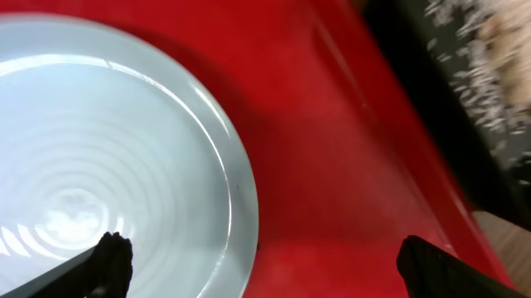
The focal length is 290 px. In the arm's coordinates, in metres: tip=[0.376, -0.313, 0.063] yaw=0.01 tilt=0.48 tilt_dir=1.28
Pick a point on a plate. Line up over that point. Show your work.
Plate: pixel (117, 157)
Spot straight below the gripper: (249, 214)
Error right in the picture ≈ -0.067 m
Error up in the picture ≈ 0.030 m
Picture right, in the arm's axes = (cos(yaw), sin(yaw)) = (cos(0.01), sin(0.01)) = (1.000, 0.010)
Picture up, in the arm's axes = (-sin(yaw), cos(yaw)) = (-0.010, 1.000)
Move = error right × picture right + error up × picture up = -0.067 × (1.000, 0.010) + 0.030 × (-0.010, 1.000) = (-0.067, 0.029) m
Target = tip + move = (0.376, -0.313) + (-0.067, 0.029) = (0.309, -0.284) m
Length of the move = √((-0.067)² + 0.029²) = 0.073 m
Lined up before moving (within 0.02 m)? 0.073 ≥ 0.02, so no
